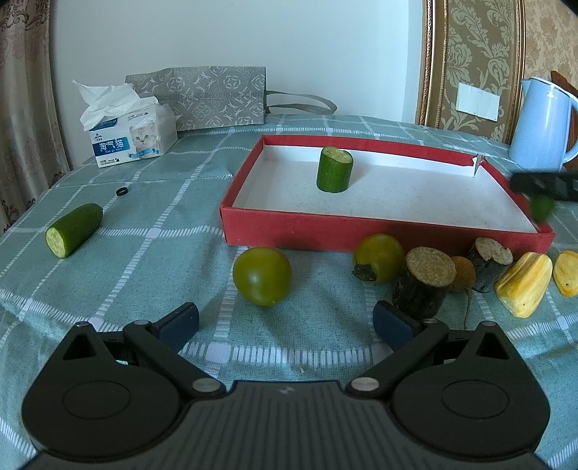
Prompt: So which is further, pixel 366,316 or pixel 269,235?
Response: pixel 269,235

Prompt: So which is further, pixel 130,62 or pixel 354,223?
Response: pixel 130,62

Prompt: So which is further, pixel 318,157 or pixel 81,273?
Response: pixel 318,157

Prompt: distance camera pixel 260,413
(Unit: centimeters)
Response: around 5.0 centimetres

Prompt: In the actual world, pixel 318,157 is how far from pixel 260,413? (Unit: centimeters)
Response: around 32.6 centimetres

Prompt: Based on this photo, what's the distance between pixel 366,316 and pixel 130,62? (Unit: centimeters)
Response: around 96.0 centimetres

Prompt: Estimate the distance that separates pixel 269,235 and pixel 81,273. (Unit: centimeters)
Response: around 16.4 centimetres

